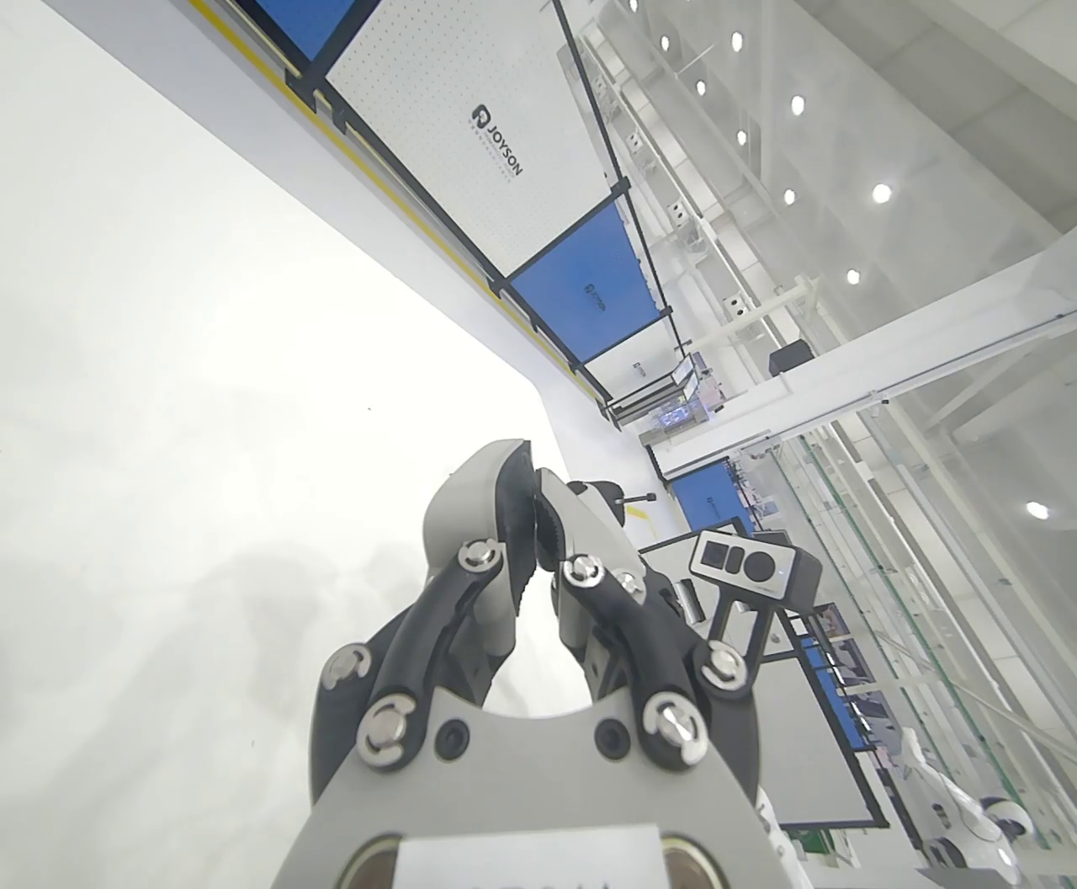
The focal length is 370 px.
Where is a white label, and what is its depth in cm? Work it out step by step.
Location: (603, 856)
Edges: (398, 857), (662, 857)
Size in the image = 662 - 398 = 264 px
Physical size ≈ 3.4 cm
Depth = focal length · physical size / size in the image = 370 · 3.4 / 264 = 4.8 cm
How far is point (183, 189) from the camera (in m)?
0.249
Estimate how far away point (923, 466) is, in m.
3.274
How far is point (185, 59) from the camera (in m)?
1.064
